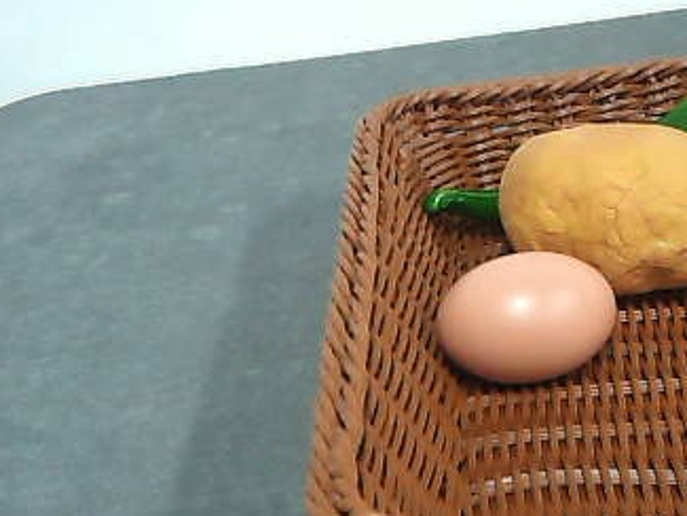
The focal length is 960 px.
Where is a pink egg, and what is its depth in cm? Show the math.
Position in the image: (523, 318)
Endpoints: (438, 317), (616, 317)
Apparent span = 616 - 438 = 178 px
Real span ≈ 5.9 cm
Depth = focal length · real span / apparent span = 960 · 5.9 / 178 = 31.8 cm
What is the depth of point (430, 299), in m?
0.35
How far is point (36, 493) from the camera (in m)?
0.33
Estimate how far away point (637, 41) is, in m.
0.66
